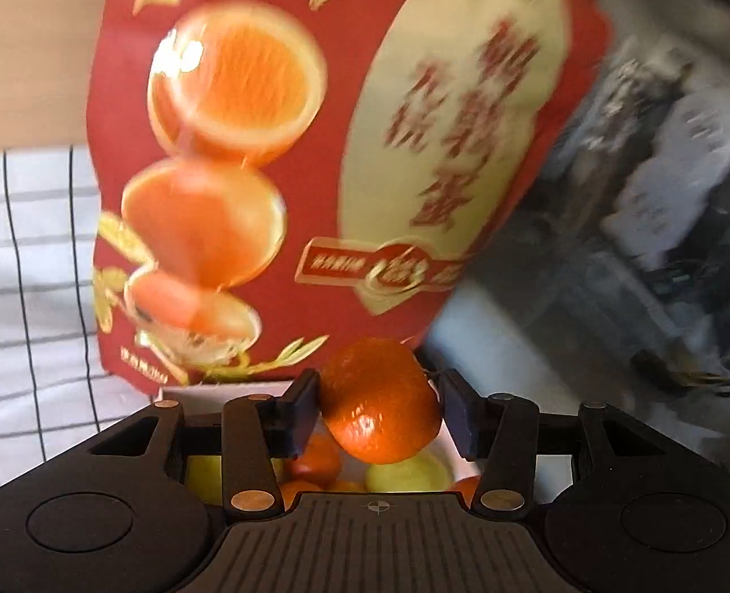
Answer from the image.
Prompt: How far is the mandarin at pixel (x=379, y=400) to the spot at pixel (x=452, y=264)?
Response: 151 mm

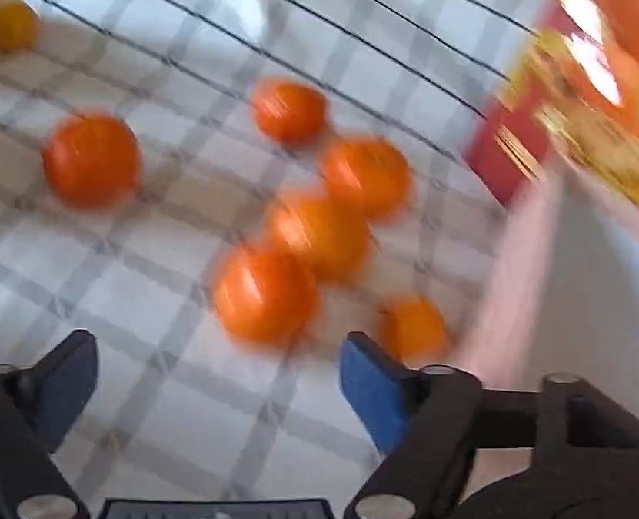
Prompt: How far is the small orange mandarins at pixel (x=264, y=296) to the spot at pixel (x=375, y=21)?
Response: 230 mm

